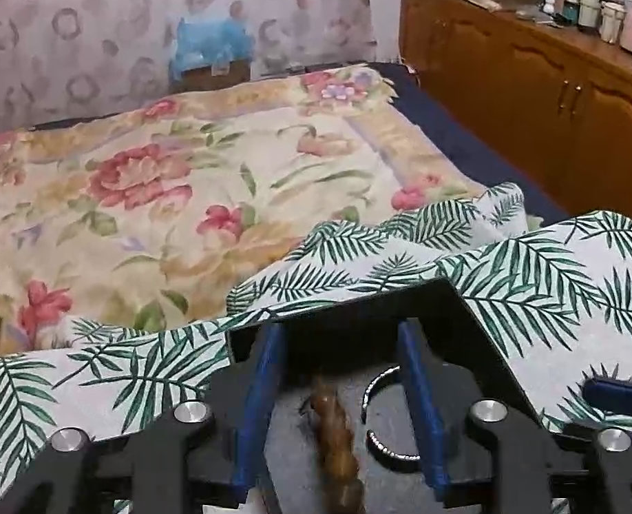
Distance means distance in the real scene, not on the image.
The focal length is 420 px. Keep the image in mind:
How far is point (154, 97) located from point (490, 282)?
1885 mm

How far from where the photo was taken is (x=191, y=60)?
1656 millimetres

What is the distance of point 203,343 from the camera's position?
27.1 cm

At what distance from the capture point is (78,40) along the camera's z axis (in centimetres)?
146.7

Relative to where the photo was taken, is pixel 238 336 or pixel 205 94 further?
pixel 205 94

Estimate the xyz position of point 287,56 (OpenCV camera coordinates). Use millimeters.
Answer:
(-147, -948, 1860)

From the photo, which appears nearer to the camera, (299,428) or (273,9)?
(299,428)

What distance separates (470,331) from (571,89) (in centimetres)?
131.3

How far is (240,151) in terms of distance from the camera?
996 mm

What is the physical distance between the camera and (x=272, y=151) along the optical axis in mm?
989

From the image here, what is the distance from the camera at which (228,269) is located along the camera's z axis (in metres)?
0.682

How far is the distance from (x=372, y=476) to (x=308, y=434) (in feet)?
0.139

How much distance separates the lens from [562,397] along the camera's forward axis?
231 mm

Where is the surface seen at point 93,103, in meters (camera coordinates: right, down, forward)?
(-1.046, -0.688, 1.678)

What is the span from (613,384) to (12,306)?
825 millimetres

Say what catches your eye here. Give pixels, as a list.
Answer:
- wooden bead bracelet [336, 453]

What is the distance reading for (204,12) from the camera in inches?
63.82

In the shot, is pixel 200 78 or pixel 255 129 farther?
pixel 200 78
